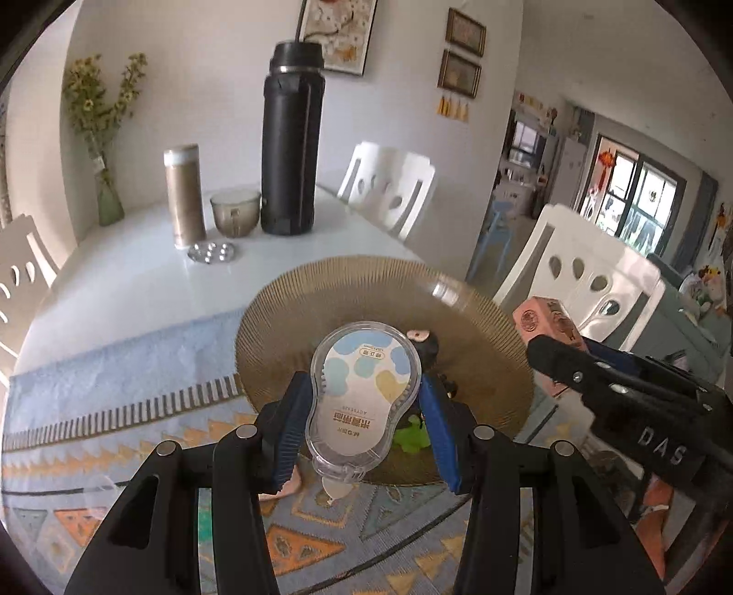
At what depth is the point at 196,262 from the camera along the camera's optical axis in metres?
0.42

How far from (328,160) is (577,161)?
492.4 centimetres

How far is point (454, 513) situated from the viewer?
175 mm

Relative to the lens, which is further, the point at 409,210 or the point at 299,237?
the point at 409,210

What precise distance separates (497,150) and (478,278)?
3.153 ft

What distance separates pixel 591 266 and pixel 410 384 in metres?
0.63

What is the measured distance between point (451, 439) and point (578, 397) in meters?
0.34

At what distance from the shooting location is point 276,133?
0.40 m

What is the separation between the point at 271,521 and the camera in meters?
0.16

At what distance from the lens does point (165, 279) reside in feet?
1.23

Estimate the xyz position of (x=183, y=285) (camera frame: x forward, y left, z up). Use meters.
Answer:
(0.368, 0.276, 0.031)

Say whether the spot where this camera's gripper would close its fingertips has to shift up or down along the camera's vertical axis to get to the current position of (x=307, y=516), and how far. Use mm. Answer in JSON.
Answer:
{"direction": "down", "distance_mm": 125}

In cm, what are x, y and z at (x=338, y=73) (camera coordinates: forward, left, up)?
(71.2, 8.5, 79.1)

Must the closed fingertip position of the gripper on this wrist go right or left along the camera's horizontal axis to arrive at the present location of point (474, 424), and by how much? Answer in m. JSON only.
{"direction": "right", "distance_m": 0.037}

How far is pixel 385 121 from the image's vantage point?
915 mm

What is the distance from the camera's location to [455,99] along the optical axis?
97.0cm

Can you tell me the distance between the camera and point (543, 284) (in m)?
0.58

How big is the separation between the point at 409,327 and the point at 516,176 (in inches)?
168.94

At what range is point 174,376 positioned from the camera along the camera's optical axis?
24.3 centimetres

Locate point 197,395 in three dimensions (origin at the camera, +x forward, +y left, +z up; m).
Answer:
(0.233, 0.164, -0.089)

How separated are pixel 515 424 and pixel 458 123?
4.384 feet

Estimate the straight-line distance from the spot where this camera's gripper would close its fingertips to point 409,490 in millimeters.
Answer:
138

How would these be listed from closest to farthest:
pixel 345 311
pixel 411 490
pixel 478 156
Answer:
1. pixel 411 490
2. pixel 345 311
3. pixel 478 156

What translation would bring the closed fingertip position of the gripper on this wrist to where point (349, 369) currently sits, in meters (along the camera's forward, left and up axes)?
(-0.017, 0.005, 0.009)

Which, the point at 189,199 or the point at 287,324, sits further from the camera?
the point at 189,199

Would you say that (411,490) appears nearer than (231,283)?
Yes

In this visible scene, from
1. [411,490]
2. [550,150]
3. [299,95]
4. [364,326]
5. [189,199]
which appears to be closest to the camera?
[364,326]
